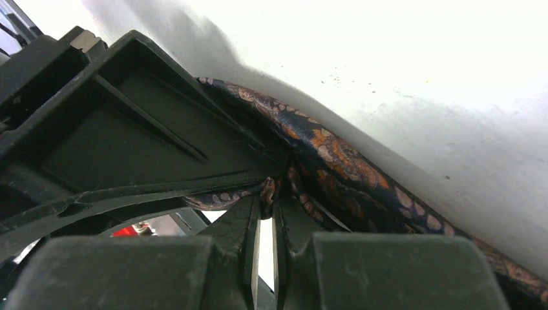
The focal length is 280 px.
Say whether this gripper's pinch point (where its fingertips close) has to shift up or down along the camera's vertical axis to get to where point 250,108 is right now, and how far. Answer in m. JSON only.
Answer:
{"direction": "up", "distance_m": 0.038}

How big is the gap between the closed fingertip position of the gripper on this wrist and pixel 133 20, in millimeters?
135

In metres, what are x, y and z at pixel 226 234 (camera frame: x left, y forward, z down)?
(0.013, 0.080, 0.023)

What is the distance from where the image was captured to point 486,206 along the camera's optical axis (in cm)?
8.2

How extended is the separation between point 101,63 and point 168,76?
0.084 ft

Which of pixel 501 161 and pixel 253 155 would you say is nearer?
pixel 501 161

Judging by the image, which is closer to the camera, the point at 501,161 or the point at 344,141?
the point at 501,161

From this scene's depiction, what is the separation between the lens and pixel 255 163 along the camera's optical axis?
122mm

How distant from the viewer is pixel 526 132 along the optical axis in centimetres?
6.5

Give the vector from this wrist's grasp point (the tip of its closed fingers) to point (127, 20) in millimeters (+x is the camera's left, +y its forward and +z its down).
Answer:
(90, 30, -105)

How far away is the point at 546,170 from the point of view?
2.64 inches

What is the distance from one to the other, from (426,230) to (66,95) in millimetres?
125

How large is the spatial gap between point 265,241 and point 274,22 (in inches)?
6.80

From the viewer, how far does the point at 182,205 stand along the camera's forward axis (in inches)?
5.56

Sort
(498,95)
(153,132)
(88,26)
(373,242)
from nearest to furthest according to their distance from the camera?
(373,242) → (498,95) → (153,132) → (88,26)

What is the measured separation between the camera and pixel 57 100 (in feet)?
0.292

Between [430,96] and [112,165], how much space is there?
107 millimetres

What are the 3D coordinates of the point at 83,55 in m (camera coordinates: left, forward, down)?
(0.074, 0.109, -0.039)

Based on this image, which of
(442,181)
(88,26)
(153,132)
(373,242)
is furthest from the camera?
(88,26)

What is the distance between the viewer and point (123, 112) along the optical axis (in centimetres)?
10.9

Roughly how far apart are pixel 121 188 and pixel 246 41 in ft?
0.241

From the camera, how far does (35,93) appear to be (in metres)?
0.103

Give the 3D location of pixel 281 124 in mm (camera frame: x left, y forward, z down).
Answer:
(-4, 110, -12)

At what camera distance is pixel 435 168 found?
87 mm

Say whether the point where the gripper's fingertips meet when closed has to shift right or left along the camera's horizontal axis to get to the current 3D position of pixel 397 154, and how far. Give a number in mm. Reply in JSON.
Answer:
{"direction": "right", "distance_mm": 45}

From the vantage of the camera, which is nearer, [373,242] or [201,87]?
[373,242]

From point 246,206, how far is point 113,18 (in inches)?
6.88
